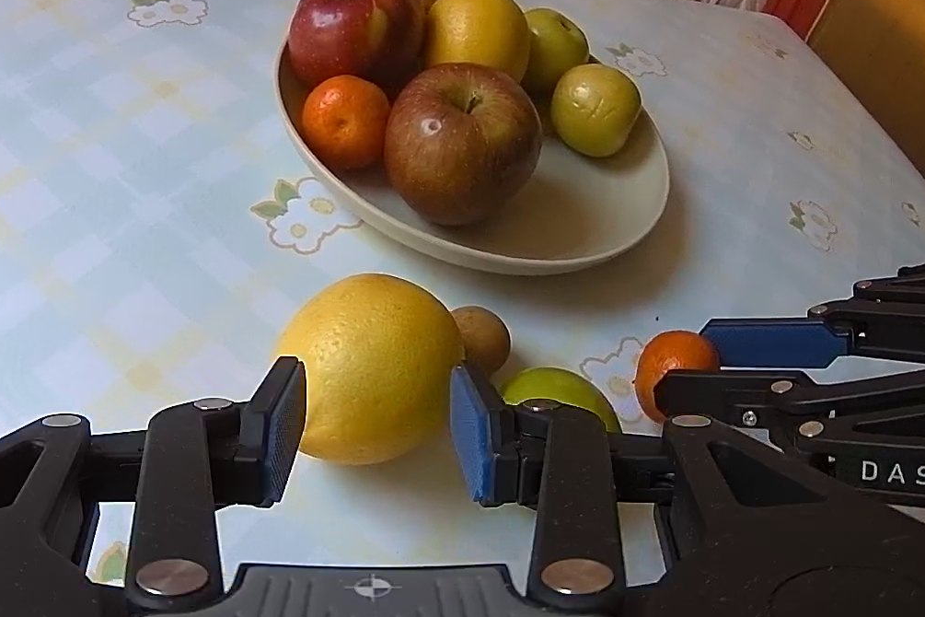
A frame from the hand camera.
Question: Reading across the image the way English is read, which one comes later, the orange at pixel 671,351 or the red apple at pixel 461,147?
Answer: The orange

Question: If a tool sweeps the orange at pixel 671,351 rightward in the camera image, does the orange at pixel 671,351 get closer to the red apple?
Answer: No

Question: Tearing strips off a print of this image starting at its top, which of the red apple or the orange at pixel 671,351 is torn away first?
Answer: The red apple

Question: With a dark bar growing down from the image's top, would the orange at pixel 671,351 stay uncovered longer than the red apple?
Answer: Yes

